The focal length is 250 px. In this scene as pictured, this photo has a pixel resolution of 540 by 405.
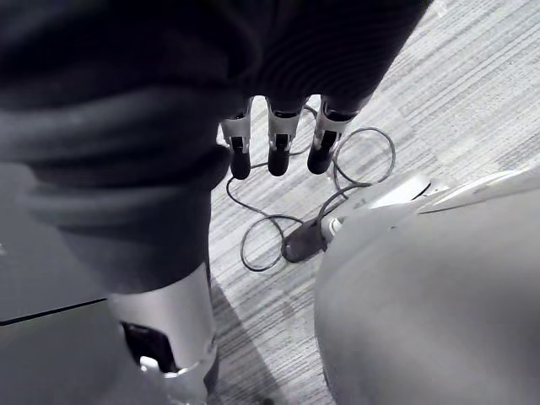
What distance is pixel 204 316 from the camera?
85mm

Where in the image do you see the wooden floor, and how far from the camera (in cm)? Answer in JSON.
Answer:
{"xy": [405, 110], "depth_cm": 52.4}

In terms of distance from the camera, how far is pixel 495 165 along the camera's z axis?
485 millimetres

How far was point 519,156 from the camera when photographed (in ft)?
1.563

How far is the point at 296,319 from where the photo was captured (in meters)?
0.546

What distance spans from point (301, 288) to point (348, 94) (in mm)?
510

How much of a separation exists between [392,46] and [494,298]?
6.9 cm

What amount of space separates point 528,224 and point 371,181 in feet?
1.617

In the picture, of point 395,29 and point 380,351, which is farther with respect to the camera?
point 380,351

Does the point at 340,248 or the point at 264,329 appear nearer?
the point at 340,248

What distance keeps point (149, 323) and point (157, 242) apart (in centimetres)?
2.8

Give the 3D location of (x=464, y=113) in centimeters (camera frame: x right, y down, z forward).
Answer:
(39.4, -18.9, 50.0)

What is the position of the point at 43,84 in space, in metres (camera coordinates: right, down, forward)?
(-0.032, -0.018, 0.037)

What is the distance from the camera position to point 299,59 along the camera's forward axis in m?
0.065

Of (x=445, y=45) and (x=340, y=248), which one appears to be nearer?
(x=340, y=248)

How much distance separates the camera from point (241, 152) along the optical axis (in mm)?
177

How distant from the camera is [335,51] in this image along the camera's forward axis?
6.5 centimetres

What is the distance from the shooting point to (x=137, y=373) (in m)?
0.303
